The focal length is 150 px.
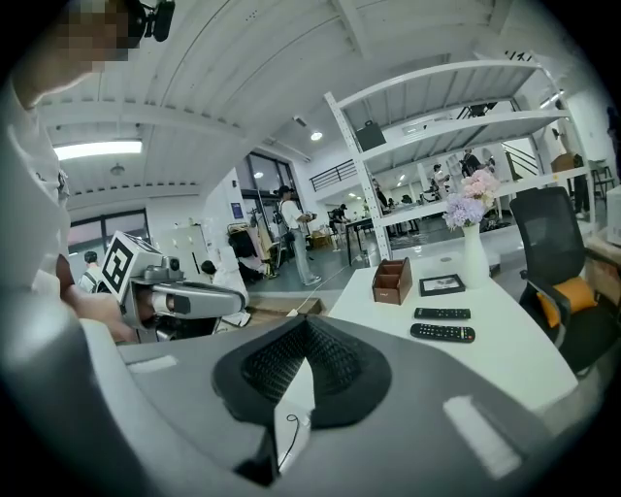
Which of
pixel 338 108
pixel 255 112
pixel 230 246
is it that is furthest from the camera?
pixel 230 246

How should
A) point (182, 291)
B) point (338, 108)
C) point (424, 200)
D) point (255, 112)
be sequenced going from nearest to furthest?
point (182, 291) → point (338, 108) → point (255, 112) → point (424, 200)

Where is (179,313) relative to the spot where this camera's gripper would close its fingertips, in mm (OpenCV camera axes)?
(-127, 21, 11)

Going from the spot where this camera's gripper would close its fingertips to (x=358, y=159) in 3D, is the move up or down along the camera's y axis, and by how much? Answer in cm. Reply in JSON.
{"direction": "up", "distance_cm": 56.7}

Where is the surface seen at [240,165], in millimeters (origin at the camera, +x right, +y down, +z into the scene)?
(-2147, -2493, 4187)

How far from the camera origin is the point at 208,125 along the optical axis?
4.408 ft

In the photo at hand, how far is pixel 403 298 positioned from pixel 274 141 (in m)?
5.869

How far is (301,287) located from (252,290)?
1.201 meters

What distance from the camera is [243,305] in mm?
161

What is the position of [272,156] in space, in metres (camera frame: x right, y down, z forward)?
(-1.399, -3.479, 5.368)

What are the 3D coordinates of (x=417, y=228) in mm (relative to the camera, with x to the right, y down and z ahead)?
(2766, -356, 3156)

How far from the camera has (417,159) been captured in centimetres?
103.0

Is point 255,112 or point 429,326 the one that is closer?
point 429,326

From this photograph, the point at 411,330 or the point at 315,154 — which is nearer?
the point at 411,330

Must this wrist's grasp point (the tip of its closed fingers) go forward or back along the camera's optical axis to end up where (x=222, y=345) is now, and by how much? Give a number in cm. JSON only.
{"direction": "back", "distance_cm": 5.3}

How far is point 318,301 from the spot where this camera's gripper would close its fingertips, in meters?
1.905

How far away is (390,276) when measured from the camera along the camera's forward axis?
0.479 m

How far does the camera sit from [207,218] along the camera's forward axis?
2.883 meters

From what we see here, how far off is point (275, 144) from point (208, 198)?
3.391m

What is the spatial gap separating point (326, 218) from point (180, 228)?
5.098 meters

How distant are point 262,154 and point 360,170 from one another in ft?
18.203

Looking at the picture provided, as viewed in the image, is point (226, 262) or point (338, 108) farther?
point (226, 262)

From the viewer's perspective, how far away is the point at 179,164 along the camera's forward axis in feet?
6.164

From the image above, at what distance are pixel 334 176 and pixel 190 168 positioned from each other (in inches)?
211.86

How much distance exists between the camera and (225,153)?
2.099m

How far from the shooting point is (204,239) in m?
2.500

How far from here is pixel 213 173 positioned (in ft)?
8.126
